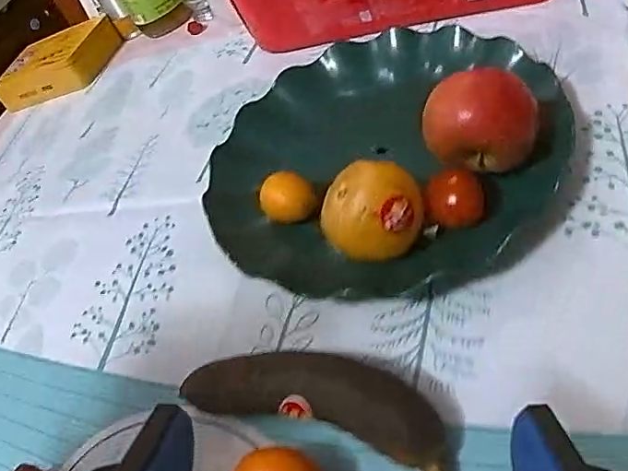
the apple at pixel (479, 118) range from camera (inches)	11
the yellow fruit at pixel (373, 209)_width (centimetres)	5
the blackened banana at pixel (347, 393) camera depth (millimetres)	248
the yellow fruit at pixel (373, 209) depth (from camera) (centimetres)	28
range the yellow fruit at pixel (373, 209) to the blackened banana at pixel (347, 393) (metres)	0.09
